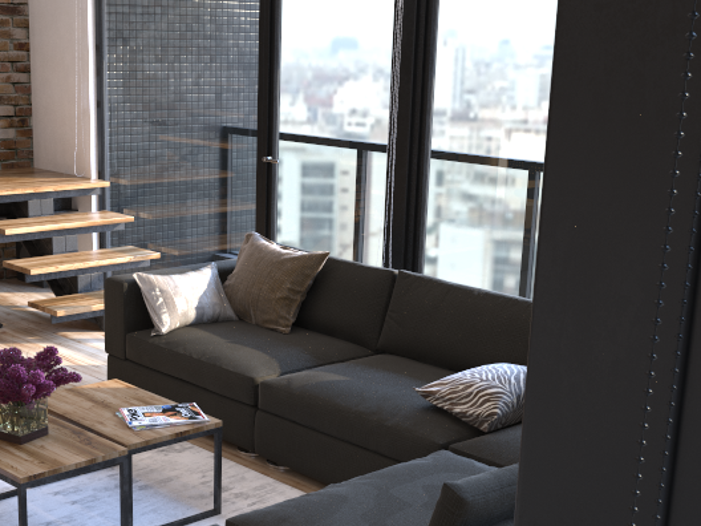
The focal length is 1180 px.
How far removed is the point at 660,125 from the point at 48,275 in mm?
6250

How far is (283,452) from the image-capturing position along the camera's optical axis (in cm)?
451

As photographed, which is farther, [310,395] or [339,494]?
[310,395]

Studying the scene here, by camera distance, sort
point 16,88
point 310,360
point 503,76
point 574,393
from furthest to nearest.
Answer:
point 16,88
point 503,76
point 310,360
point 574,393

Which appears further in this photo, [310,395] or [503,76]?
[503,76]

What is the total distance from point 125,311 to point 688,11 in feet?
15.6

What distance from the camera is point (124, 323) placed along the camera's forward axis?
5208mm

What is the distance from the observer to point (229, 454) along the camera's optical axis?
186 inches

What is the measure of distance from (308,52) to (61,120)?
7.45ft

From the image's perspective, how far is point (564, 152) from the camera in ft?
2.20

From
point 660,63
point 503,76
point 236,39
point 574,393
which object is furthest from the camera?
point 236,39

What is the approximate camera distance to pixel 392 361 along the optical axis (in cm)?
483

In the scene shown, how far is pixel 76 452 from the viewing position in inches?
145

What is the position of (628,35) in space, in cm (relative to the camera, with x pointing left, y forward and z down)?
(-14, 64, -12)

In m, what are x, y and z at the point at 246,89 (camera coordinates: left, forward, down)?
(0.56, 6.41, -0.93)

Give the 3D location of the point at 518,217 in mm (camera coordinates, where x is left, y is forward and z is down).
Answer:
(-733, 5250, -196)

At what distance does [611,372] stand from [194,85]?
245 inches

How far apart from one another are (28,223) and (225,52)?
1.52 metres

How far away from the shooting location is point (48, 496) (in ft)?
13.8

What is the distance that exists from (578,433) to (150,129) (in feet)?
21.6

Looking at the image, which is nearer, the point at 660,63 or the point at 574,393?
the point at 660,63

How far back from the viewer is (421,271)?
18.6 ft

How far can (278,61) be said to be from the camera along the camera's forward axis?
20.5 feet
